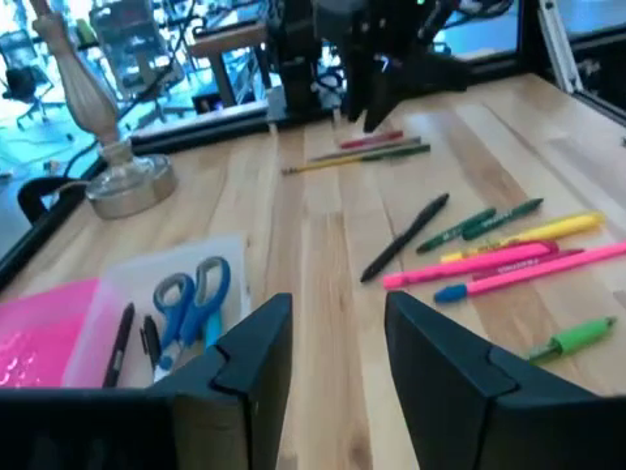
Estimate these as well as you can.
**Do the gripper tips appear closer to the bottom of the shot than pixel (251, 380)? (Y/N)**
N.

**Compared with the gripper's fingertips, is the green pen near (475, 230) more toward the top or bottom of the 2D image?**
Top.

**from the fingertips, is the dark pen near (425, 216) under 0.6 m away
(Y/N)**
Y.

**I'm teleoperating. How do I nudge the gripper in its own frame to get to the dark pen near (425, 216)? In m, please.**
0.105 right / 0.060 down / 0.288 forward

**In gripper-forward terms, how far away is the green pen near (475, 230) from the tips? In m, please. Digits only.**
0.254

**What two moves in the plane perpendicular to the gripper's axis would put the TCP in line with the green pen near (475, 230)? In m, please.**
0.140 right / 0.063 down

